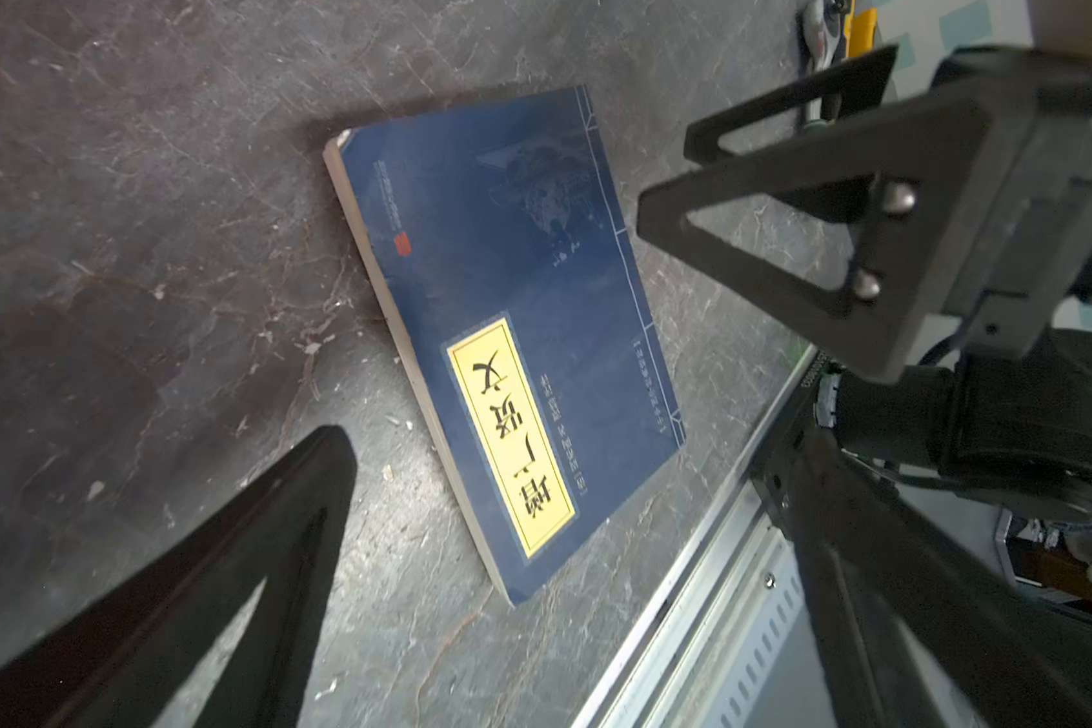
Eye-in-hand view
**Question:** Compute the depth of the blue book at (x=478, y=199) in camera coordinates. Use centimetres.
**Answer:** 17.6

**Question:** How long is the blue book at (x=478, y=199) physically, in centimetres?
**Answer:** 18.3

